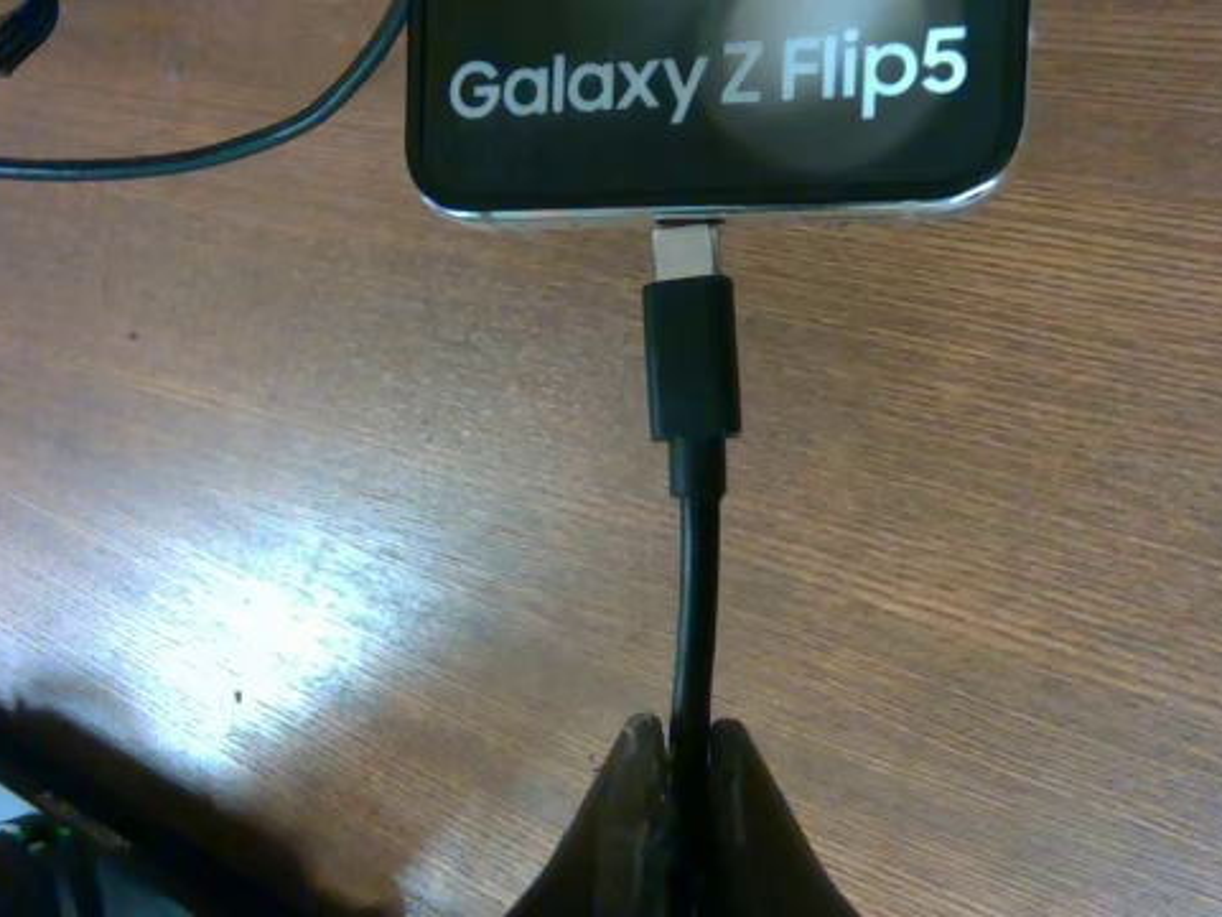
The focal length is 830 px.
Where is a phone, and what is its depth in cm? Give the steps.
Location: (612, 110)
Edges: (408, 112), (1024, 112)
Span in pixels = 1024 - 408 = 616 px
Physical span: about 6.7 cm
Distance = focal length * physical span / span in pixels = 830 * 6.7 / 616 = 9.0 cm
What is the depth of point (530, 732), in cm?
24.6
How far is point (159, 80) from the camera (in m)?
0.337
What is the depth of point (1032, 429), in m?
0.203
